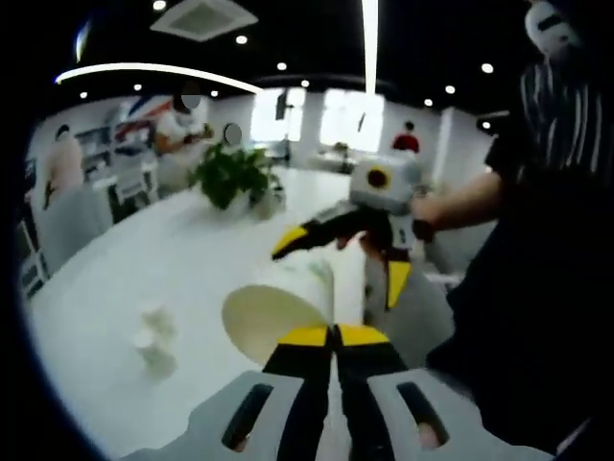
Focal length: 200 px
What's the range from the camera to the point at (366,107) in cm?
444.5
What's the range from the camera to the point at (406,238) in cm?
21.8
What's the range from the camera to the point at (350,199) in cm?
26.8
